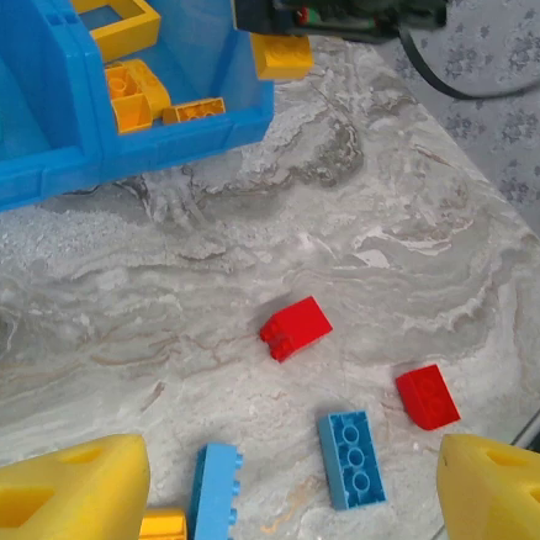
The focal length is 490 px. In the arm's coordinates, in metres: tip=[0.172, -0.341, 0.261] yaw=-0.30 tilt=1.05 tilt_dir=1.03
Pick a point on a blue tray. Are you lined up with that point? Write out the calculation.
Blue tray: pixel (17, 35)
Going straight down, the gripper lands at: (139, 537)
Offset right in the image ≈ -0.146 m
Offset up in the image ≈ 0.315 m
Image right, in the arm's axes = (cos(yaw), sin(yaw)) = (cos(-0.30), sin(-0.30)) = (0.955, -0.296)
Image up, in the arm's axes = (-sin(yaw), cos(yaw)) = (0.296, 0.955)
Move = offset right × image right + offset up × image up = -0.146 × (0.955, -0.296) + 0.315 × (0.296, 0.955) = (-0.046, 0.344) m
Goal = tip + move = (0.172, -0.341) + (-0.046, 0.344) = (0.126, 0.003) m
Distance to move = √((-0.046)² + 0.344²) = 0.347 m
Lined up (within 0.02 m)? 0.347 ≥ 0.02, so no
